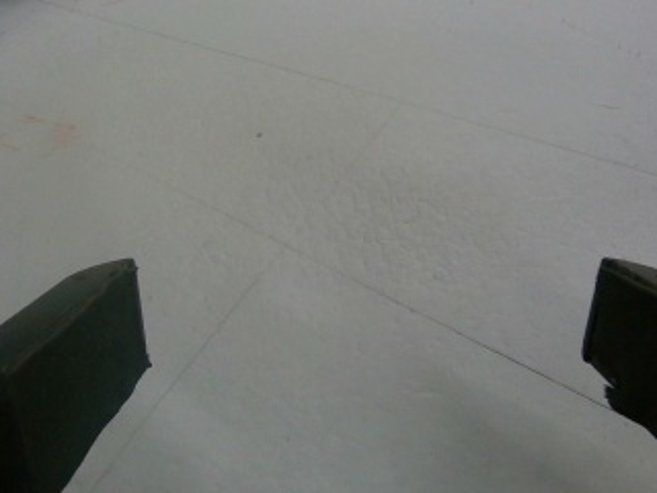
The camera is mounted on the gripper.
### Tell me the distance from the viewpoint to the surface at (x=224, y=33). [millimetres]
272

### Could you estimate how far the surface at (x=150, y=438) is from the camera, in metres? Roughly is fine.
0.14

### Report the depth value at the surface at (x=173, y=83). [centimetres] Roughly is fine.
25

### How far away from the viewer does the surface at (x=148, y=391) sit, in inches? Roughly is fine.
6

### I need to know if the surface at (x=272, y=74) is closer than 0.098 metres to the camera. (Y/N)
N

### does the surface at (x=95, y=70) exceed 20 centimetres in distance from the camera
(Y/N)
Y

